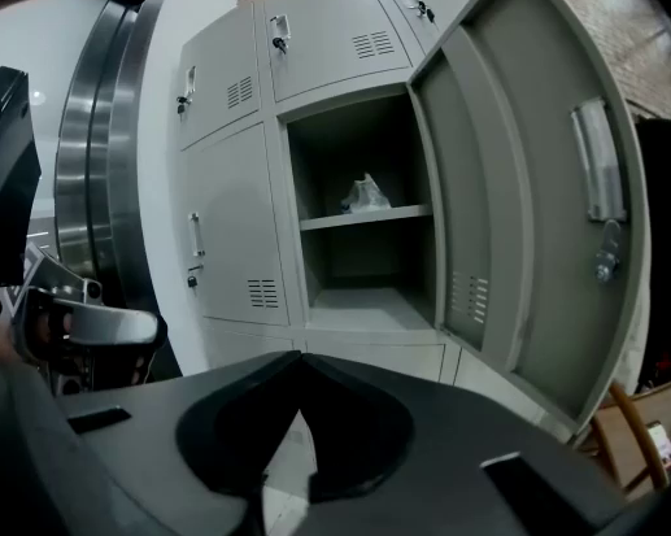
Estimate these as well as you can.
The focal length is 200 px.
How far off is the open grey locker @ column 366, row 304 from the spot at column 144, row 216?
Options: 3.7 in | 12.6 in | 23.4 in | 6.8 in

23.4 in

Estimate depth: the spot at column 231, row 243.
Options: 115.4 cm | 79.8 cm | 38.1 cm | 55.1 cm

38.1 cm

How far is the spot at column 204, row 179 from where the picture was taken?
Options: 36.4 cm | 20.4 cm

36.4 cm

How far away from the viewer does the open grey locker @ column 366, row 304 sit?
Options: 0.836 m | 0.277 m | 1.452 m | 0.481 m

0.481 m

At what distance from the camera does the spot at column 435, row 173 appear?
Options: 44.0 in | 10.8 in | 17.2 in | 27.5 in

10.8 in

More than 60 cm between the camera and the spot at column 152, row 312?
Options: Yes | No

No

